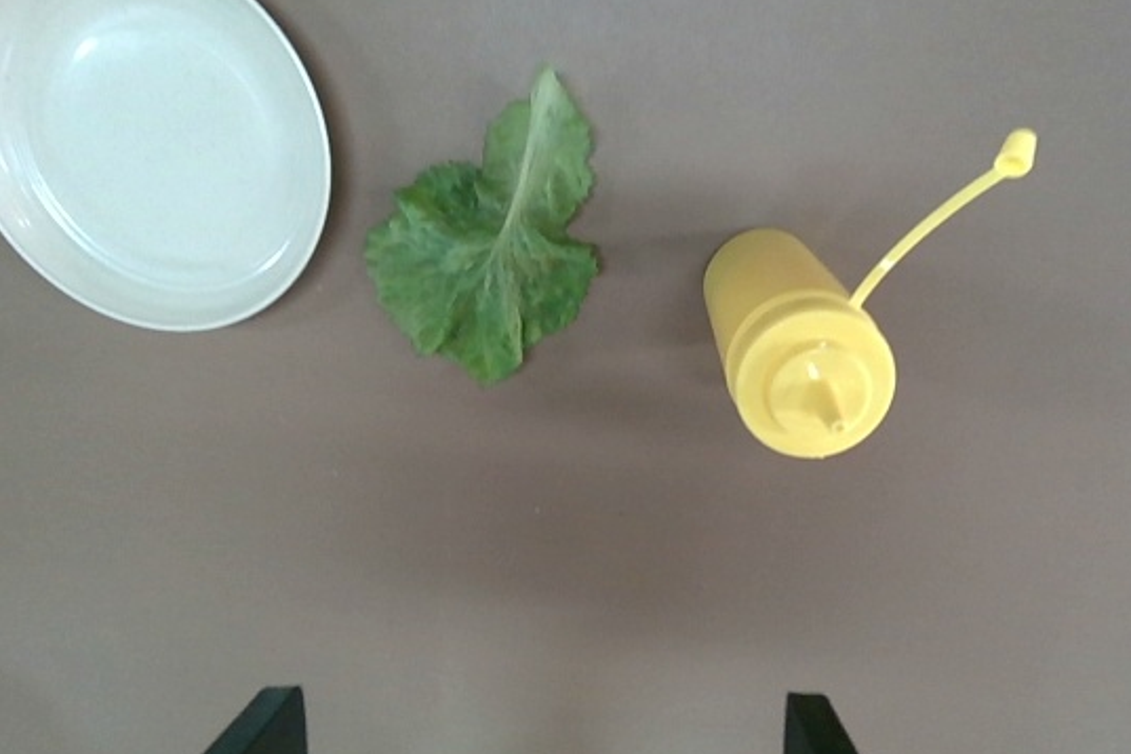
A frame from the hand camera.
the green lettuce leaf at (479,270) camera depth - 0.450 m
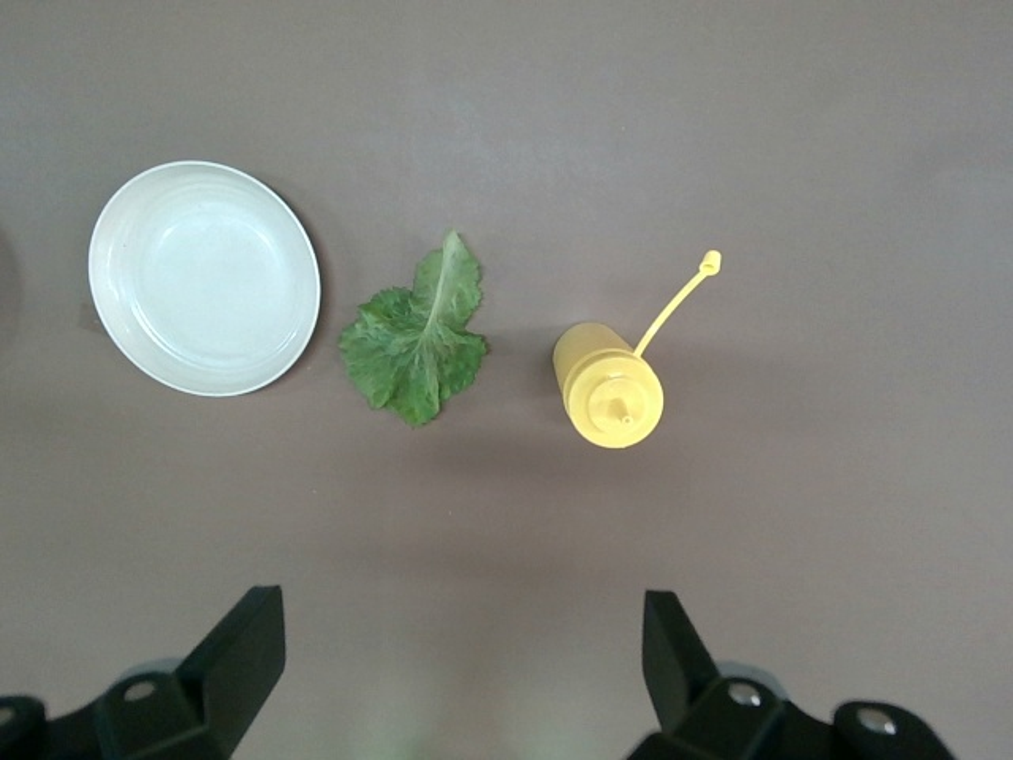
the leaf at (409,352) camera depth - 0.538 m
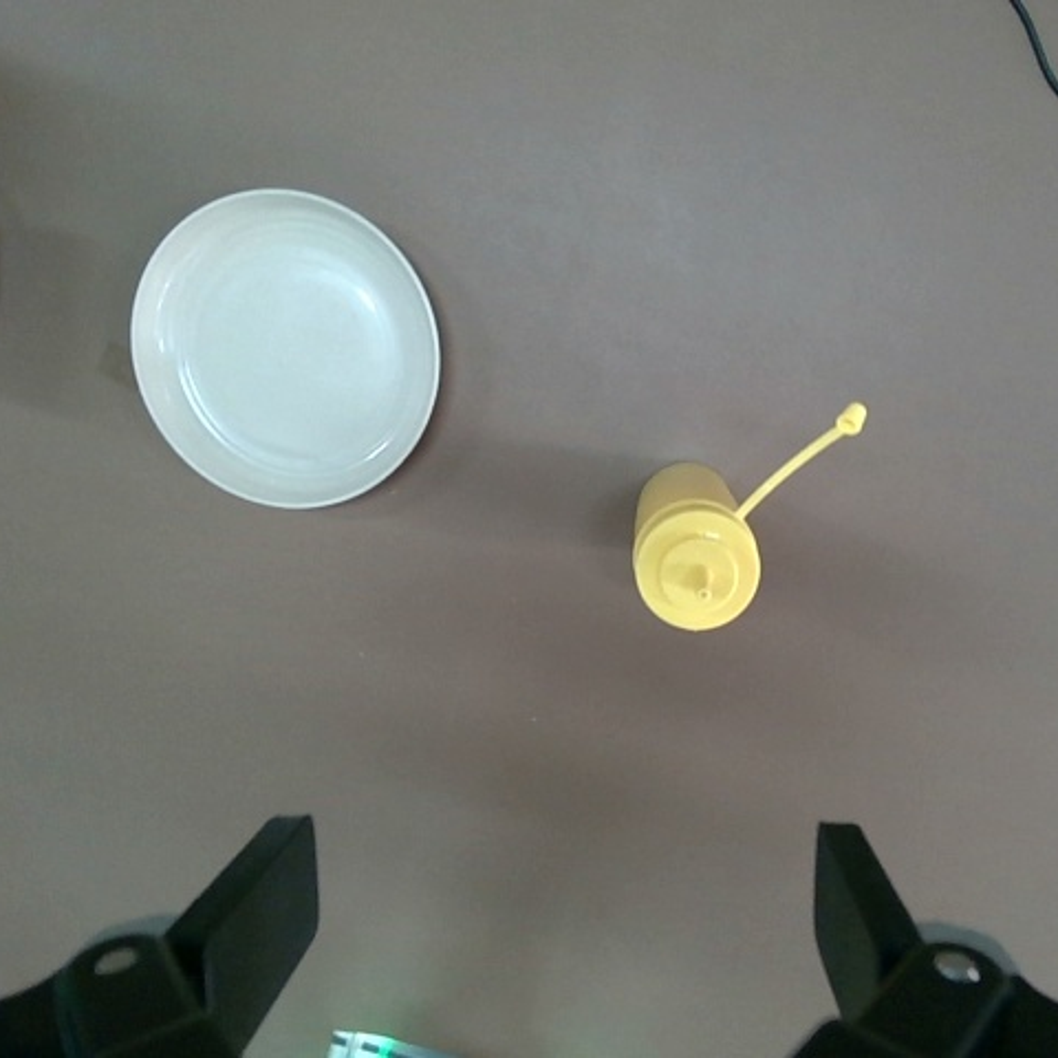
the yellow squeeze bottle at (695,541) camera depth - 0.411 m
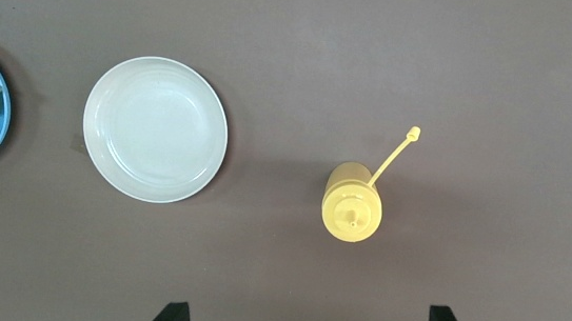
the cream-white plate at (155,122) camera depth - 0.569 m
